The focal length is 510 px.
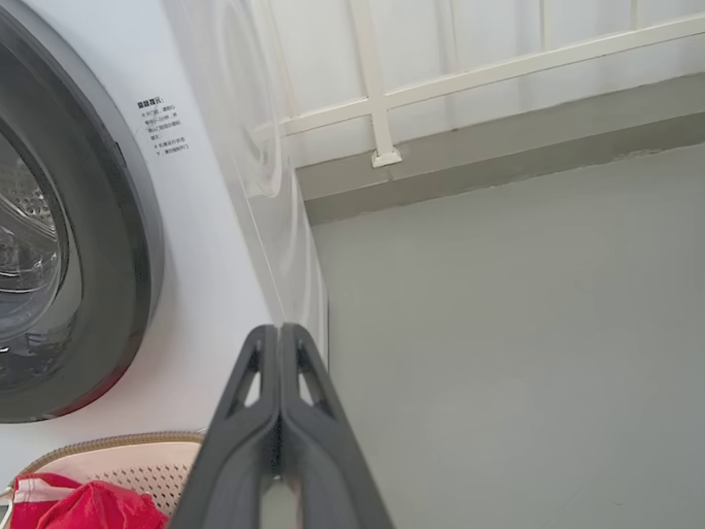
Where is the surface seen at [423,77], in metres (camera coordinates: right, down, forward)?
(0.169, -0.461, 1.280)

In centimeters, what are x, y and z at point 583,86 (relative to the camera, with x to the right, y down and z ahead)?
(57.2, -44.9, 136.3)

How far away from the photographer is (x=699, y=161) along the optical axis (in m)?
1.126

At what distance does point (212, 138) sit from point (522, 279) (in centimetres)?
65.3

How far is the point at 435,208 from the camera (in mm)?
1196

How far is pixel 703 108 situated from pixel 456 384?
3.002ft

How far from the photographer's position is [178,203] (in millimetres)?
428

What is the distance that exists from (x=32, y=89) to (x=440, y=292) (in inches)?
29.06

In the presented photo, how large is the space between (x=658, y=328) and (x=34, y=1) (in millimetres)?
815

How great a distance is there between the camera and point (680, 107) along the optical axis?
122.7 cm

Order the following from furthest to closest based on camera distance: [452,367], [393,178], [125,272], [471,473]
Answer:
1. [393,178]
2. [452,367]
3. [471,473]
4. [125,272]

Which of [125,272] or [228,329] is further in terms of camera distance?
[228,329]

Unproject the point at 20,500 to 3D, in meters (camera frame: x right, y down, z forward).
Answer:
(-0.379, 0.274, 0.520)

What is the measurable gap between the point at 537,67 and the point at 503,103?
15.4 centimetres

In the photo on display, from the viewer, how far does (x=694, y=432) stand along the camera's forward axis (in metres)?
0.608

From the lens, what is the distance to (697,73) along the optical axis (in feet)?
4.437

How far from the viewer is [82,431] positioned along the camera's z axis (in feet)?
1.869

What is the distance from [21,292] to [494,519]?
0.565 metres

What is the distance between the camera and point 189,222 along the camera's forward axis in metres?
0.437

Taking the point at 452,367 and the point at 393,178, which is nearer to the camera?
the point at 452,367

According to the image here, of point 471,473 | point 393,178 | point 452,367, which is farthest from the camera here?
point 393,178

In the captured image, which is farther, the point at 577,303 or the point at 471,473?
the point at 577,303

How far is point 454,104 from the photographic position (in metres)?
1.351
